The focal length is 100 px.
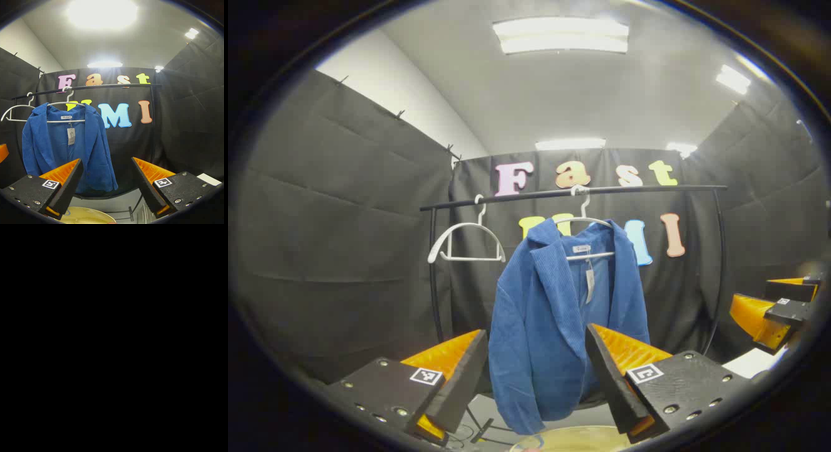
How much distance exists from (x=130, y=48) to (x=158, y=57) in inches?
38.34

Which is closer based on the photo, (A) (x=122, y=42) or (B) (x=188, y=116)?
(B) (x=188, y=116)

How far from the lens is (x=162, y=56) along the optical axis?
7.688 feet

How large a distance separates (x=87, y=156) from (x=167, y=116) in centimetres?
94.3

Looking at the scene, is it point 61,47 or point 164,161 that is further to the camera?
point 61,47

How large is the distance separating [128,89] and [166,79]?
51.0cm

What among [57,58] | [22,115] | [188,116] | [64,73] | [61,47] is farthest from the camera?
[57,58]

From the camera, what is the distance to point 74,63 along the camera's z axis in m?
2.668

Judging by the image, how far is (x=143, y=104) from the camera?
1127mm

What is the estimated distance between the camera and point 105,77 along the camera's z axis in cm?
126.0

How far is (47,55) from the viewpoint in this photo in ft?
6.510

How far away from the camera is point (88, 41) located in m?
1.837

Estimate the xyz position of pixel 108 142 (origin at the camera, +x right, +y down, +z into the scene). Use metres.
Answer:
(-0.035, 0.357, 0.996)

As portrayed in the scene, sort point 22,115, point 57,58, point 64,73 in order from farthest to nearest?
point 57,58, point 64,73, point 22,115

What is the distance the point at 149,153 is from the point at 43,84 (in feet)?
5.711

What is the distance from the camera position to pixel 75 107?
0.497m

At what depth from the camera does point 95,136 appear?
1.520 ft

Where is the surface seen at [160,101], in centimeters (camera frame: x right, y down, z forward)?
(60.6, -15.2, 112.6)

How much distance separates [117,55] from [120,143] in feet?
8.814

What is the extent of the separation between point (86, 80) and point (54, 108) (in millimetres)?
923

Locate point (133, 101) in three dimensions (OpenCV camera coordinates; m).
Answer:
(0.250, -0.138, 1.147)

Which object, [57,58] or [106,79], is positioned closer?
[106,79]

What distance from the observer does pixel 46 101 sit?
1089 mm
